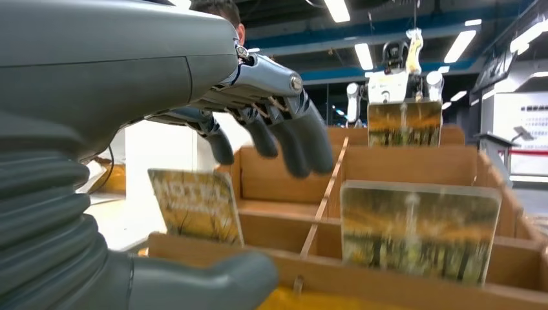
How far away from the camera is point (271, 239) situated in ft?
0.518

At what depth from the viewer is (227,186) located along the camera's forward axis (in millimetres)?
130

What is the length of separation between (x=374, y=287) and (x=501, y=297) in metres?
0.043

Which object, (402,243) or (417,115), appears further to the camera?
(417,115)

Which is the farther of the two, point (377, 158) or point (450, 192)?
point (377, 158)

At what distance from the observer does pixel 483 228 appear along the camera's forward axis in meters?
0.096

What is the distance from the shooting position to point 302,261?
0.126m

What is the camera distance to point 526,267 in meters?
0.113

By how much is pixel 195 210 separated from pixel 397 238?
0.096m

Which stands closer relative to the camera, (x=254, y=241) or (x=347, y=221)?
(x=347, y=221)

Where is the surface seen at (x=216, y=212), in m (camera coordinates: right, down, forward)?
(-0.029, 0.027, 0.140)

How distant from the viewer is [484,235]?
0.318 feet

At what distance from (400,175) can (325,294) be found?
130mm

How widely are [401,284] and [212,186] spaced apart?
9.1 centimetres

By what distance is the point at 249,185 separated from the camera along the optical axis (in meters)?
0.259

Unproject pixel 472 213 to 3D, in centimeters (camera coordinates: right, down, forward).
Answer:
(6.8, 1.9, 9.5)

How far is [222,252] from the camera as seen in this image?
0.144 metres
